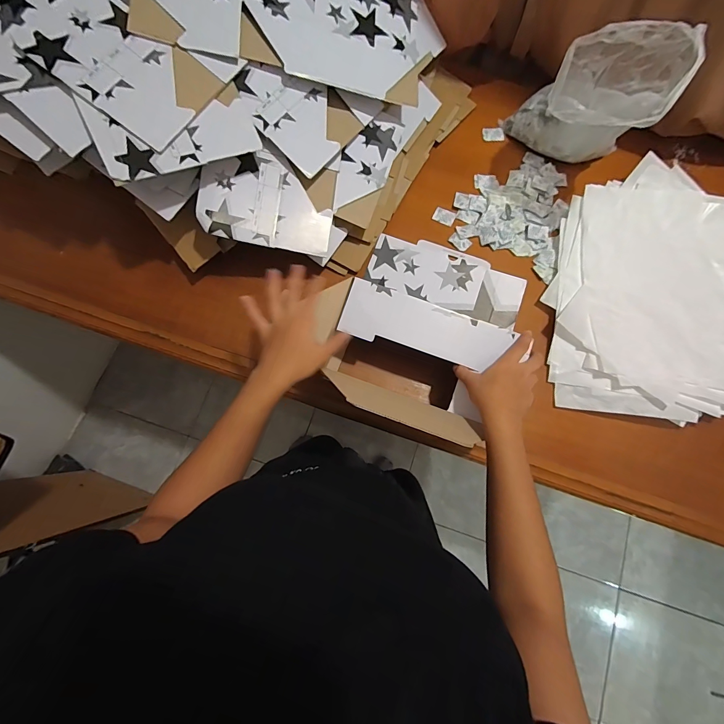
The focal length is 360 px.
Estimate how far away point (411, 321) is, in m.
0.526
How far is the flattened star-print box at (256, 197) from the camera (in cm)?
55.9
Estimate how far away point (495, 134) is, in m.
0.715
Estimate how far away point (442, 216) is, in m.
0.672
